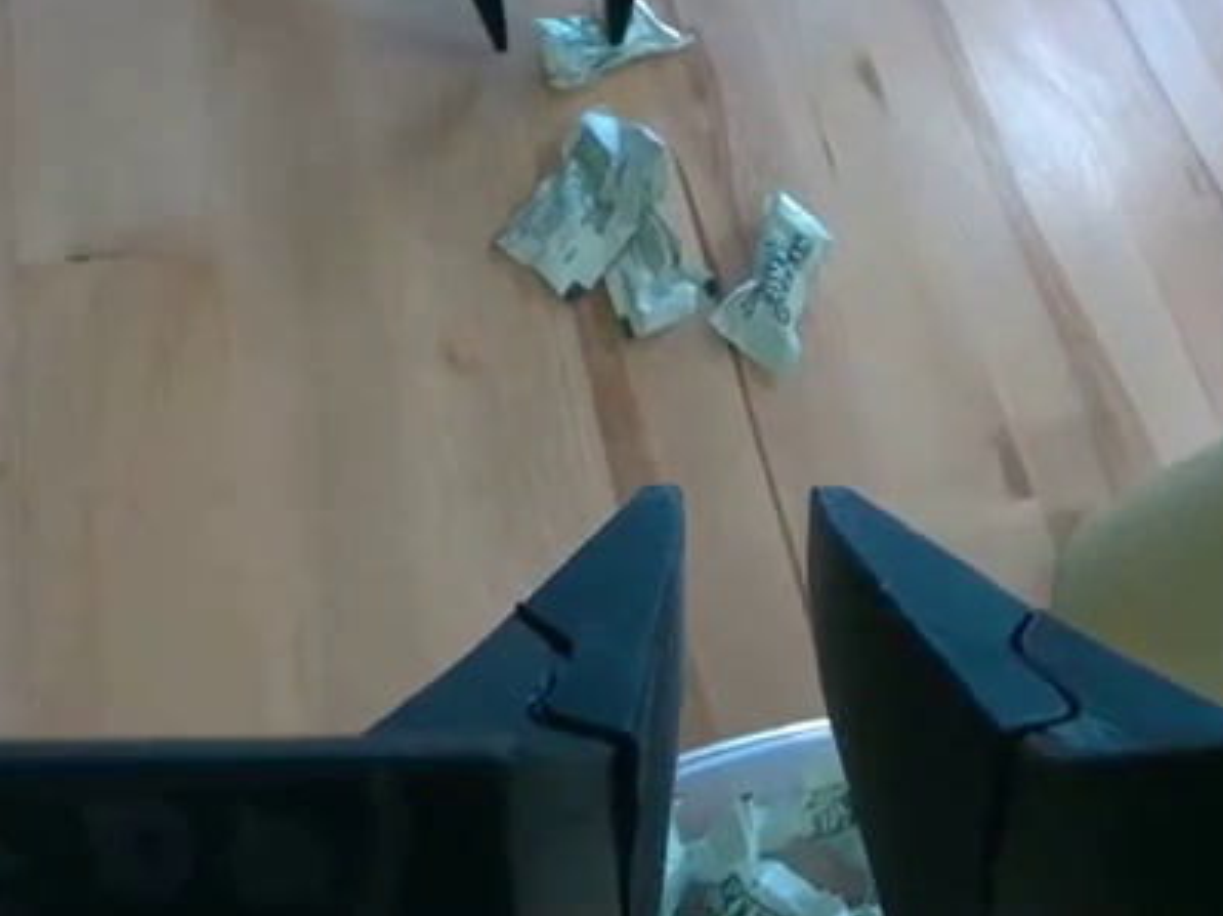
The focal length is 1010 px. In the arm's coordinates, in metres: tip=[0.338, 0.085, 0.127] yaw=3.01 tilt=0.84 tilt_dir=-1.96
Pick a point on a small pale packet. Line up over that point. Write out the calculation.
Small pale packet: at (757, 315)
Going straight down, the gripper lands at: (552, 703)
Offset right in the picture ≈ 0.052 m
Offset up in the picture ≈ 0.106 m
Picture right, in the arm's axes = (cos(yaw), sin(yaw)) = (cos(3.01), sin(3.01)) = (-0.991, 0.131)
Picture up, in the arm's axes = (-sin(yaw), cos(yaw)) = (-0.131, -0.991)
Move = offset right × picture right + offset up × picture up = 0.052 × (-0.991, 0.131) + 0.106 × (-0.131, -0.991) = (-0.065, -0.098) m
New position = tip + move = (0.338, 0.085) + (-0.065, -0.098) = (0.273, -0.013) m
Length of the move = √((-0.065)² + (-0.098)²) = 0.118 m
Lined up to begin with (within 0.02 m)? 0.118 ≥ 0.02, so no
